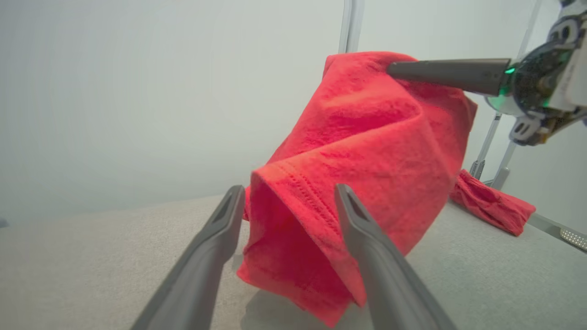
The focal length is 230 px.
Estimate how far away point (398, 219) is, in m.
0.15
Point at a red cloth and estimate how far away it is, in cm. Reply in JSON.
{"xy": [376, 140], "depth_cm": 14.5}
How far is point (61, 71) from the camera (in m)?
0.46
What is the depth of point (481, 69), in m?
0.15
